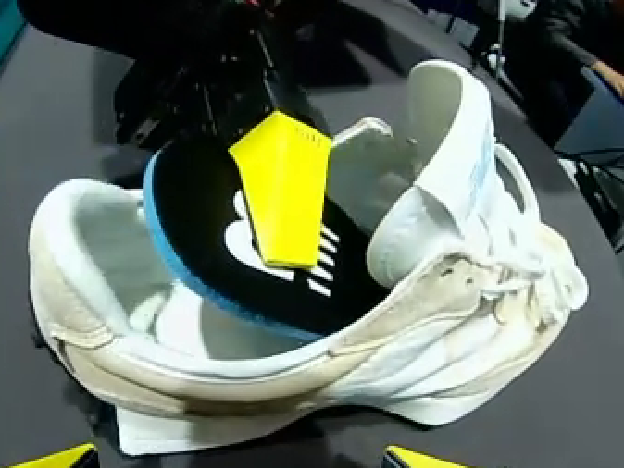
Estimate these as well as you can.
how far is the spot at pixel <13, 115> from the spot at pixel <39, 95> in real life
a: 3.3 centimeters
b: 5.4 centimeters
a
How far is the spot at pixel <284, 43> located from the spot at pixel <189, 69>?
a: 4.0 centimeters
b: 6.4 centimeters
a
Which has more distance from the camera: the spot at pixel <189, 387> or the spot at pixel <39, 95>?
a: the spot at pixel <189, 387>
b: the spot at pixel <39, 95>
b
